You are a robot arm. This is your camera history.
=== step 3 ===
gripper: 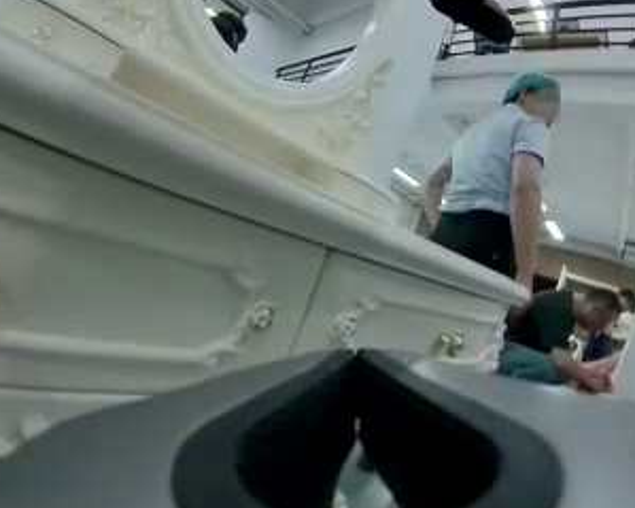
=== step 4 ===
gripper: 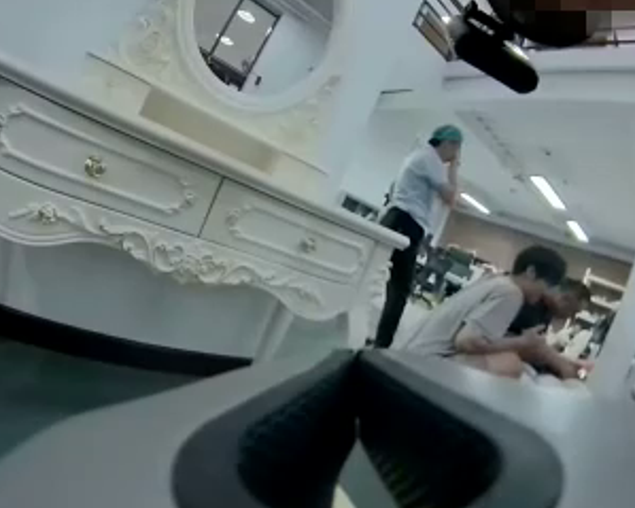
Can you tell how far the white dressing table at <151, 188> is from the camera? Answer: The scene depth at the white dressing table at <151, 188> is 485 mm.
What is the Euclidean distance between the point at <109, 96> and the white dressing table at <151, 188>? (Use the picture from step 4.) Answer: The distance from the point at <109, 96> to the white dressing table at <151, 188> is 320 mm.
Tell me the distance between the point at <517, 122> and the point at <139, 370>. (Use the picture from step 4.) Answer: Straight-line distance, the point at <517, 122> to the point at <139, 370>: 3731 mm.
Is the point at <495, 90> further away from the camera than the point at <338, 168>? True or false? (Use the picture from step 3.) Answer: true
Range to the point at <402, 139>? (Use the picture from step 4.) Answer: The z-distance from the camera to the point at <402, 139> is 4296 mm.
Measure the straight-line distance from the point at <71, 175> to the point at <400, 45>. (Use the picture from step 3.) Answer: The real-world distance between the point at <71, 175> and the point at <400, 45> is approximately 812 mm.
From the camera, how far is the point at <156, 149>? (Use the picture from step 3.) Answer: The distance between the lens and the point at <156, 149> is 123 mm.
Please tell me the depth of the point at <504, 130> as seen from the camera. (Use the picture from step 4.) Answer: From the look of it, the point at <504, 130> is 3235 mm from the camera.
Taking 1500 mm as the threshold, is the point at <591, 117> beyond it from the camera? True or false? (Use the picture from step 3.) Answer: true
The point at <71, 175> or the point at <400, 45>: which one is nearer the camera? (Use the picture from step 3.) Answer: Of the point at <71, 175> and the point at <400, 45>, nearest the camera position is the point at <71, 175>.
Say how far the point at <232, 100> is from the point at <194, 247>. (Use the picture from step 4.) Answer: From the point at <232, 100> to the point at <194, 247> it is 492 mm.
